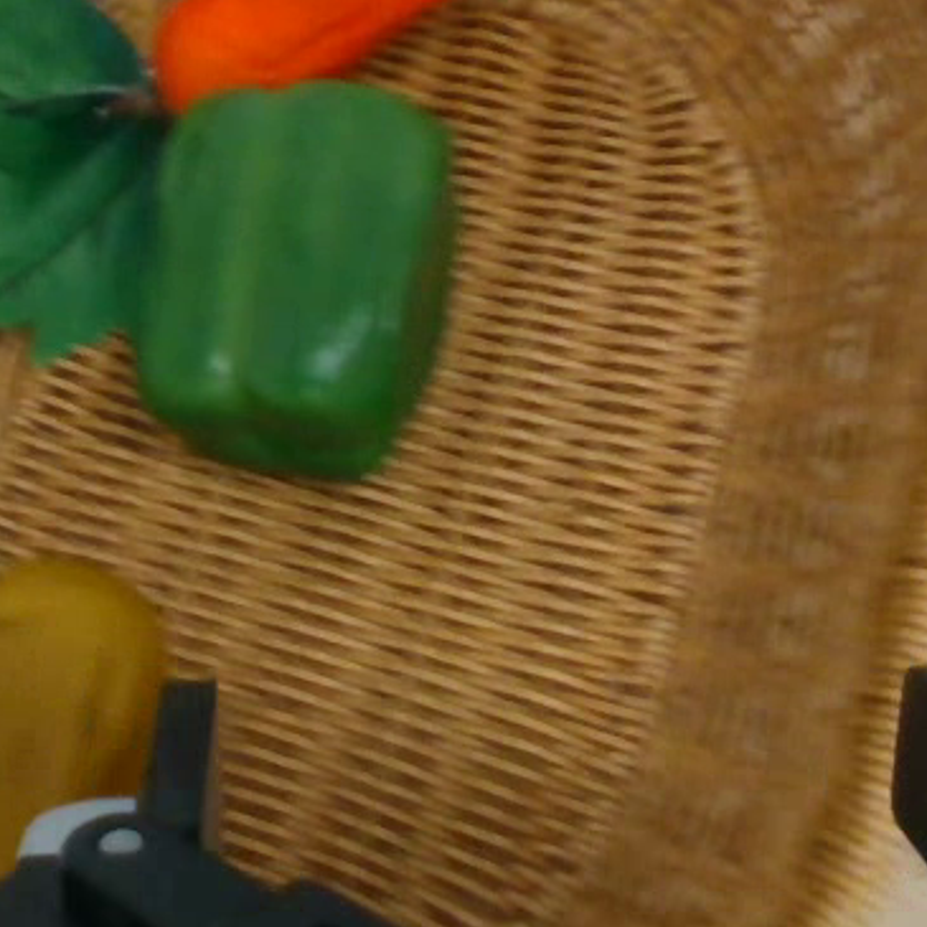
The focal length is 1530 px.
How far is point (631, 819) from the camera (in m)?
0.33
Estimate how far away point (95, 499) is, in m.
0.38
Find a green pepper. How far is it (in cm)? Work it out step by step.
Location: (308, 217)
Edge pixels: (270, 471), (327, 82)
Apparent size = √((327 - 270)² + (471 - 82)²) = 393 px
True size ≈ 8.6 cm
Distance from the camera = focal length × true size / apparent size = 1530 × 8.6 / 393 = 33.5 cm
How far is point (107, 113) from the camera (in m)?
0.39
